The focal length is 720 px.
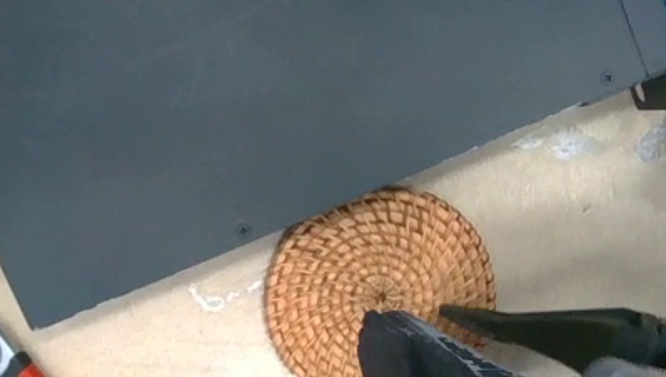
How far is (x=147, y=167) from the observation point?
282 millimetres

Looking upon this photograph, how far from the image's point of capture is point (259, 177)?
0.289m

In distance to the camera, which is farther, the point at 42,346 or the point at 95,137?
the point at 42,346

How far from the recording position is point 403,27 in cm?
29.1

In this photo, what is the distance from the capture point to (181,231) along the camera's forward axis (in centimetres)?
28.7

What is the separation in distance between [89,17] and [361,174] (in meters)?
0.125

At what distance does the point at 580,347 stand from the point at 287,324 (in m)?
0.129

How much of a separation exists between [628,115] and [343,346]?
0.165 metres

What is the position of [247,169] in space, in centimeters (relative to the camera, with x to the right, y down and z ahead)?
(-3.5, -0.8, 28.8)

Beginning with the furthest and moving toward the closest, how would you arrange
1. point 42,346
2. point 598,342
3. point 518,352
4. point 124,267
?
point 518,352 → point 42,346 → point 124,267 → point 598,342

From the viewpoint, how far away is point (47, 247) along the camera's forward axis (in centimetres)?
27.9

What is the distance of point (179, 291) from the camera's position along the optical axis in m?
0.333

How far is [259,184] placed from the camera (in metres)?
0.289

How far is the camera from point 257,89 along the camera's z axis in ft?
0.936

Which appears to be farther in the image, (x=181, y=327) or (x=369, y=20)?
(x=181, y=327)

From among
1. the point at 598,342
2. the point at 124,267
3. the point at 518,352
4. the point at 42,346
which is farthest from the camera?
the point at 518,352

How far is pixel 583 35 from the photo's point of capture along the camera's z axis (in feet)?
0.987

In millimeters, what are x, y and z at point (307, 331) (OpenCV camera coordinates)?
(-13, 67, 340)

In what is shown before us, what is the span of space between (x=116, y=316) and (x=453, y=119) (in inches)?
6.93

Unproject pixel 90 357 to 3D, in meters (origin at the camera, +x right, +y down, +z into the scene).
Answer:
(-0.117, 0.082, 0.330)

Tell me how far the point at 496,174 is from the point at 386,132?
0.251 feet

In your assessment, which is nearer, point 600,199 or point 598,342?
point 598,342

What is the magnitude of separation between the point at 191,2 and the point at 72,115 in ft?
0.213
